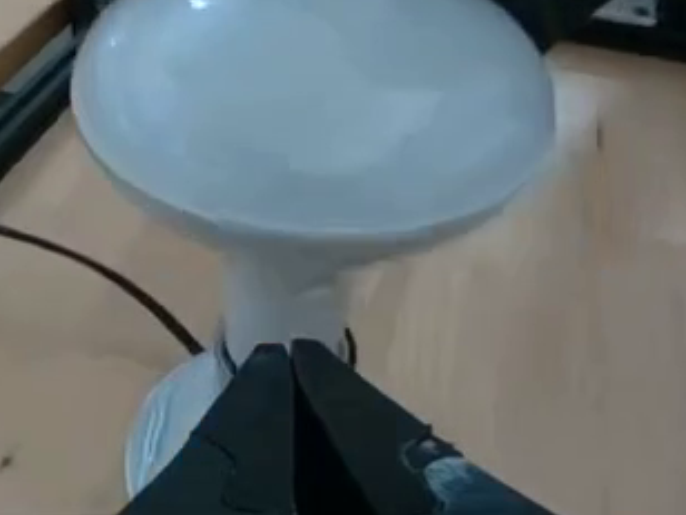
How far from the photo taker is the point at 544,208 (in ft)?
1.229

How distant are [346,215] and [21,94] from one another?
31.3 cm

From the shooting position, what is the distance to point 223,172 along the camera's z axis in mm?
110

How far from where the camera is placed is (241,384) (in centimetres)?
8.7

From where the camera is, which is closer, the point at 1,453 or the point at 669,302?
the point at 1,453

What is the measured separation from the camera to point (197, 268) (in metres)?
0.314

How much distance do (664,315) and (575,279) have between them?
0.124 feet

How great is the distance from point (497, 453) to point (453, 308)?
6.9cm

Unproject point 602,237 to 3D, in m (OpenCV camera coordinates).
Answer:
(0.120, -0.010, 0.365)

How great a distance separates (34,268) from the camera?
300 mm

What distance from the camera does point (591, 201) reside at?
1.259ft

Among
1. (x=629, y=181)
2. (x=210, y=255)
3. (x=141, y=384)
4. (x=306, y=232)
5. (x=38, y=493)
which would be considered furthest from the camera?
(x=629, y=181)

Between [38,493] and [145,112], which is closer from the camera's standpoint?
[145,112]

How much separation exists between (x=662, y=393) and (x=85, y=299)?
233 mm

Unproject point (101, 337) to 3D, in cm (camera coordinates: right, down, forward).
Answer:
(-9.7, 3.2, 28.0)

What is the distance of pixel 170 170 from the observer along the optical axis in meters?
0.109

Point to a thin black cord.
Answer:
(99, 268)

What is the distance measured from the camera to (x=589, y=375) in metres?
0.305
